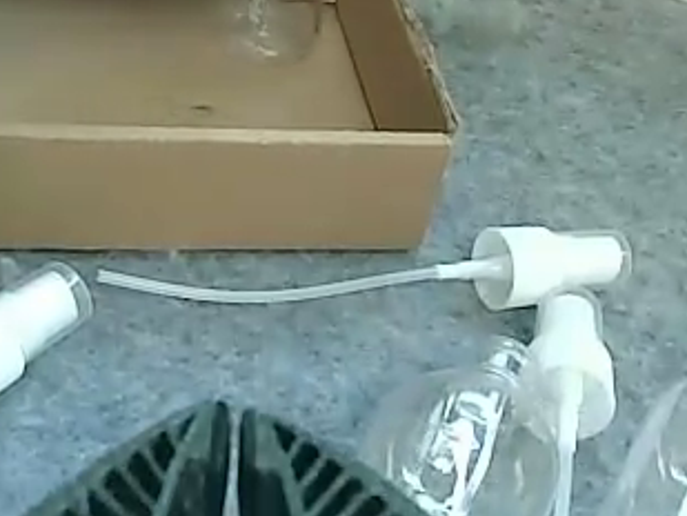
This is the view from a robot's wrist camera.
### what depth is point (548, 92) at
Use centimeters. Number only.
37.0

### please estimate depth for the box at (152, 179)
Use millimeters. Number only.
254

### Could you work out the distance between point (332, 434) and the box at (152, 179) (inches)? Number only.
3.1

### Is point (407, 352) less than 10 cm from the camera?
no

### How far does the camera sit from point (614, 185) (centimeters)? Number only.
33.4

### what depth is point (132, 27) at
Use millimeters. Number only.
355

